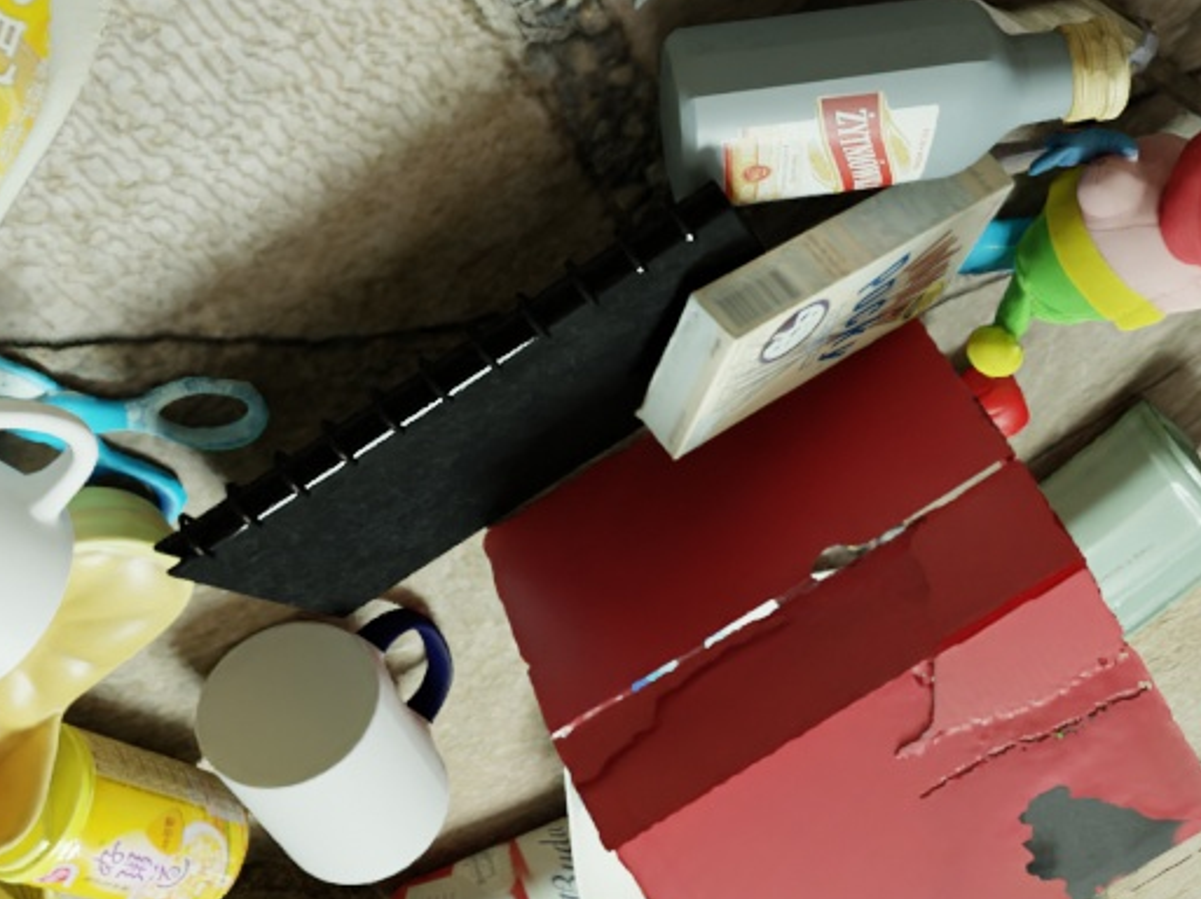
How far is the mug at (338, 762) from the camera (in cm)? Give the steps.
Opposite edges: (322, 621), (324, 882)
Physical size: about 11.2 cm
Size in the image = sqrt((324 - 322)^2 + (882 - 621)^2) = 261 px
Focal length: about 2150 px
Distance from the camera = focal length * physical size / size in the image = 2150 * 11.2 / 261 = 92.3 cm
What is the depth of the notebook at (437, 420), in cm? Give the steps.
Opposite edges: (224, 590), (760, 243)
Physical size: about 23.8 cm
Size in the image = sqrt((760 - 224)^2 + (590 - 243)^2) = 639 px
Distance from the camera = focal length * physical size / size in the image = 2150 * 23.8 / 639 = 80.1 cm
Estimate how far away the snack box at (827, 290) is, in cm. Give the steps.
Opposite edges: (638, 409), (1015, 185)
Physical size: about 16.6 cm
Size in the image = sqrt((1015 - 638)^2 + (409 - 185)^2) = 439 px
Distance from the camera = focal length * physical size / size in the image = 2150 * 16.6 / 439 = 81.3 cm
